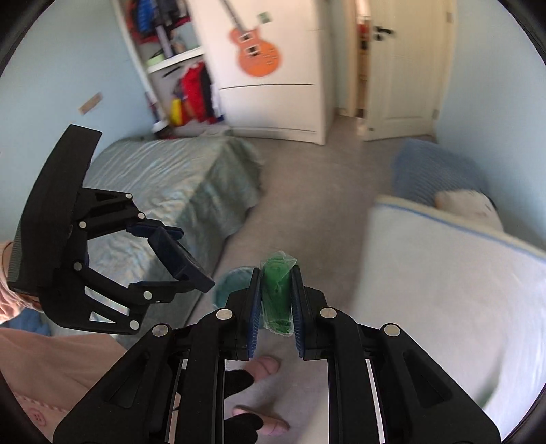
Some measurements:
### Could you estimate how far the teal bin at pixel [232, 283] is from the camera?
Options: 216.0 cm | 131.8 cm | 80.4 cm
80.4 cm

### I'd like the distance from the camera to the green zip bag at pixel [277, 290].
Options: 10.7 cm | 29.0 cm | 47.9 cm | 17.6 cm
10.7 cm

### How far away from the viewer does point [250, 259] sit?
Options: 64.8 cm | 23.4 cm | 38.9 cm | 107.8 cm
107.8 cm

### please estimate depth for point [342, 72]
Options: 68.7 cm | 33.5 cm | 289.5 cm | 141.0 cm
141.0 cm

